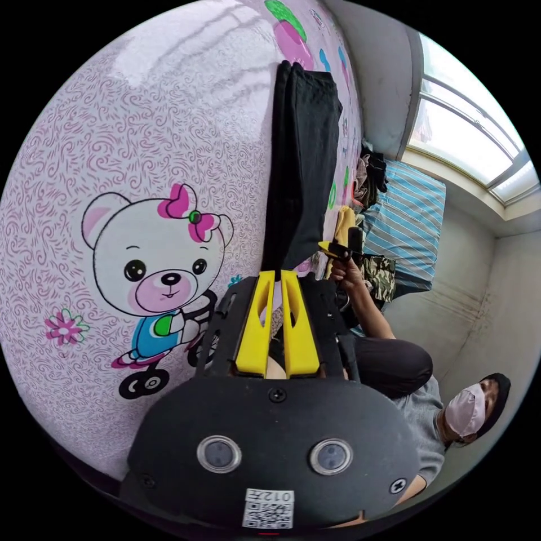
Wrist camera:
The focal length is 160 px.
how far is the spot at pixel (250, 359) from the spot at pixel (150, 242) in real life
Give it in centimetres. 7.9 cm.
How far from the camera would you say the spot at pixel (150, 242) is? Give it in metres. 0.070 m.
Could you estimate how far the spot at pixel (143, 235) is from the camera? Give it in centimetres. 6.6 cm.
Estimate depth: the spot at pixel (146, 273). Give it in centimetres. 7.3 cm.
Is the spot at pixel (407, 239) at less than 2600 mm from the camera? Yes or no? Yes.
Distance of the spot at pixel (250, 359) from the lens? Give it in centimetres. 6.4 cm.
